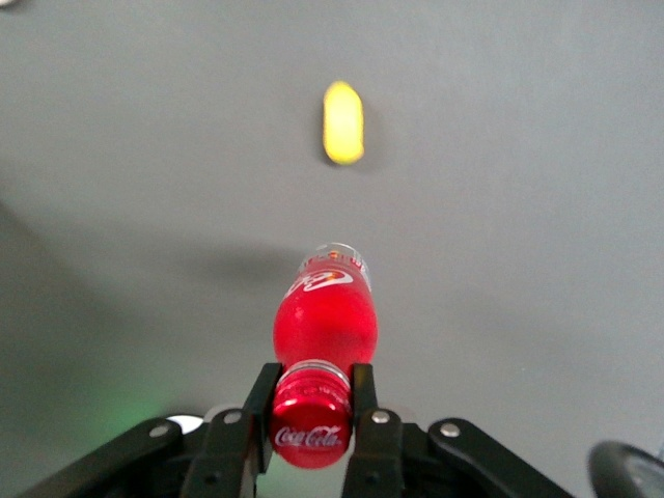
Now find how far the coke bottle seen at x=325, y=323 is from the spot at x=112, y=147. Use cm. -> 45cm
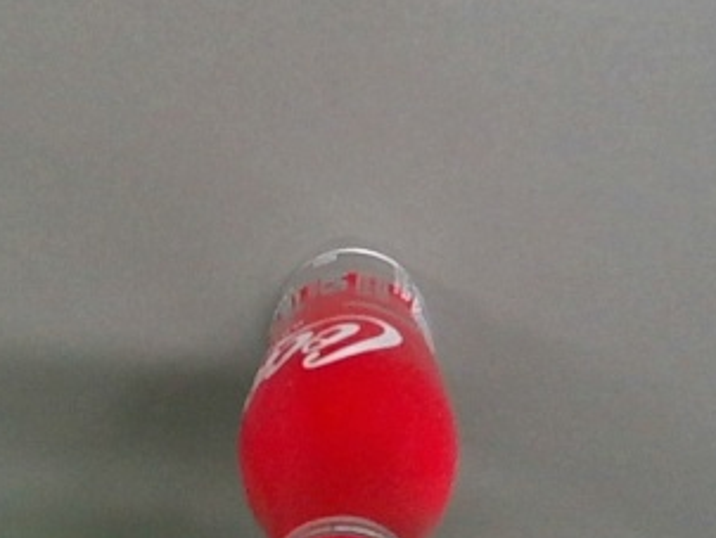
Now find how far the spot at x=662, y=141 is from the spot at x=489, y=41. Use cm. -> 7cm
